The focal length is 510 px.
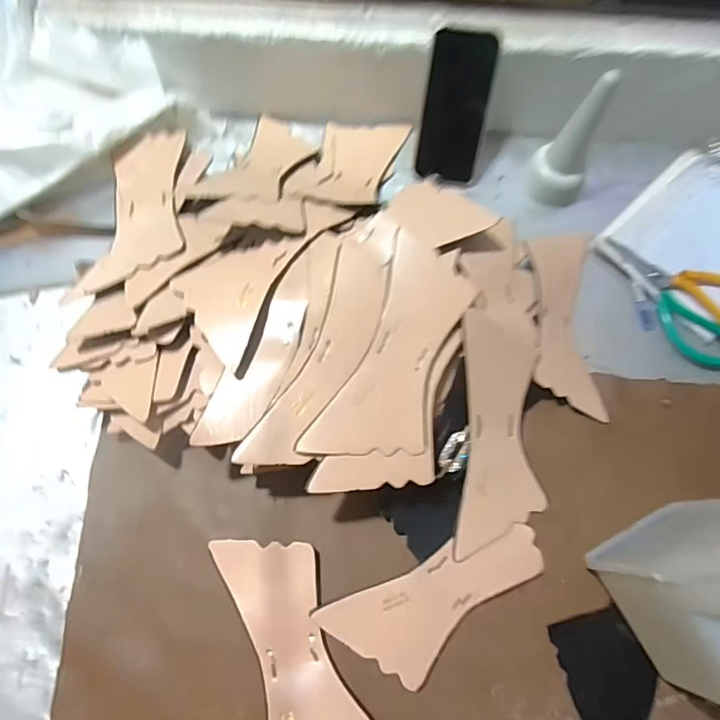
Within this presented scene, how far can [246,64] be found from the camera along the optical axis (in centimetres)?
62.6

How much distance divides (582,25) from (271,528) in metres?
0.620

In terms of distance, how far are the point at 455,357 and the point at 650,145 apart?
424 mm

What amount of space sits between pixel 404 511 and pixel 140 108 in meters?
0.509

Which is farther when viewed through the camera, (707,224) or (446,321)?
(707,224)

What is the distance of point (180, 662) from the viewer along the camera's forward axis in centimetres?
43.8

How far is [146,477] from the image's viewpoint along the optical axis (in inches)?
18.88

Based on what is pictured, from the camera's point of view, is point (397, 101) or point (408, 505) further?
point (397, 101)

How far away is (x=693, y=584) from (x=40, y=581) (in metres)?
0.523

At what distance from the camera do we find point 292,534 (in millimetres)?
475

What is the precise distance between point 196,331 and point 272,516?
18.6cm

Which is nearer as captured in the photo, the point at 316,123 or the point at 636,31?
the point at 636,31

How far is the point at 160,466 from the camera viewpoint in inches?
19.01

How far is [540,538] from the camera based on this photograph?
0.476 meters

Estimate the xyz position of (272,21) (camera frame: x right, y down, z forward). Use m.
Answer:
(-0.094, -0.366, 0.552)

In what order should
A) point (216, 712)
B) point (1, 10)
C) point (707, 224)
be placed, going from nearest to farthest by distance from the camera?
point (216, 712), point (1, 10), point (707, 224)

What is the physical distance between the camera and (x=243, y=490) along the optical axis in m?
0.485

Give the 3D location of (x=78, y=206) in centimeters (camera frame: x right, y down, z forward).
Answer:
(-31.0, -16.9, 56.2)

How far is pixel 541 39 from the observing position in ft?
1.823

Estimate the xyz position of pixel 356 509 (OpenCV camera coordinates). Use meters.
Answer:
(-0.003, 0.141, 0.480)

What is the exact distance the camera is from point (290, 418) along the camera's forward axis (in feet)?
1.422

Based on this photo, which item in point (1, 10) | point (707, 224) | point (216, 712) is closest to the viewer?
point (216, 712)

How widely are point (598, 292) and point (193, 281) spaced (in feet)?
1.414
